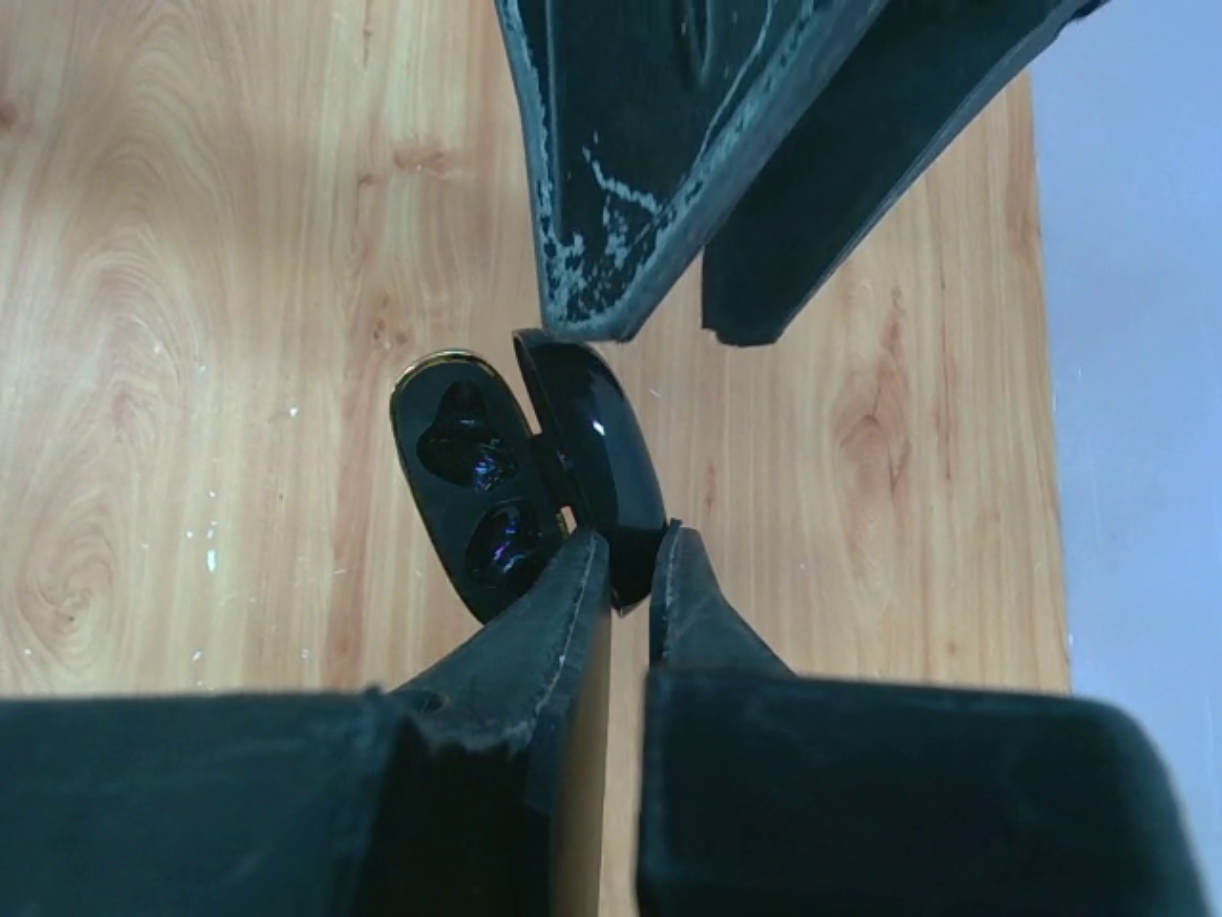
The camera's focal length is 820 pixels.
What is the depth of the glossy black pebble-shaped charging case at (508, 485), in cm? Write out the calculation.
Physical span ~ 4.1 cm
Opposite edges: (419, 509), (647, 450)
Span in the image = sqrt((647 - 419)**2 + (509 - 450)**2) = 236 px
Depth = focal length * physical span / span in the image = 820 * 4.1 / 236 = 14.2 cm
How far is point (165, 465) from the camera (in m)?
0.334
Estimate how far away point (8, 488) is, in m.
0.311
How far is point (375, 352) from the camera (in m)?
0.376
